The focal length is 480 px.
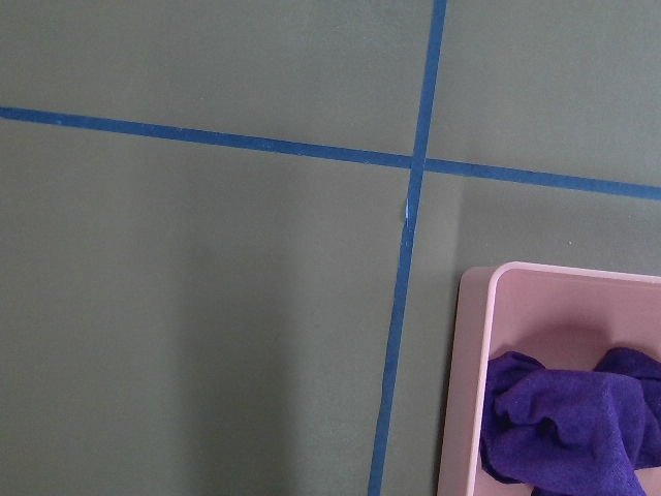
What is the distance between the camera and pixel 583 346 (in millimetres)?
372

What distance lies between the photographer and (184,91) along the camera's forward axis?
377 mm

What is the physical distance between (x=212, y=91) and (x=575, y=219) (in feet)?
0.993

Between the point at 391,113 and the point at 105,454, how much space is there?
35.5 cm

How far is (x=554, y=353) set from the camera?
1.224ft

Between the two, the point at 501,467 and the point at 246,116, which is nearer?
the point at 501,467

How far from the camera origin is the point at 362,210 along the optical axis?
37.6cm

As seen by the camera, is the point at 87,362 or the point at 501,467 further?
the point at 87,362

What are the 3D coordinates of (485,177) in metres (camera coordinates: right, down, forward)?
(0.121, -0.054, 0.374)

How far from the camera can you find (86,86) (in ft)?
1.241

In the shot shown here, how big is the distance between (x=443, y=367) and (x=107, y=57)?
0.362 meters

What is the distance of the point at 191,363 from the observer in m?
0.380

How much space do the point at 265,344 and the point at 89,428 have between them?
15.8 centimetres

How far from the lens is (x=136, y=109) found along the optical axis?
0.378 m

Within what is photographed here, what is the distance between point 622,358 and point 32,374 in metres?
0.460

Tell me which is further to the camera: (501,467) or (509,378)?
(509,378)

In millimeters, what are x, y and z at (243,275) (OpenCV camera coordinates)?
(-70, 23, 378)

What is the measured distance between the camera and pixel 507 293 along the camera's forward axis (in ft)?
1.220

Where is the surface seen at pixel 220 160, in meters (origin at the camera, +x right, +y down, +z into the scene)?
(-0.088, -0.068, 0.377)

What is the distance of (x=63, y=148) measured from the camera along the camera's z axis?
379 mm

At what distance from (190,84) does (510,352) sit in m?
0.326
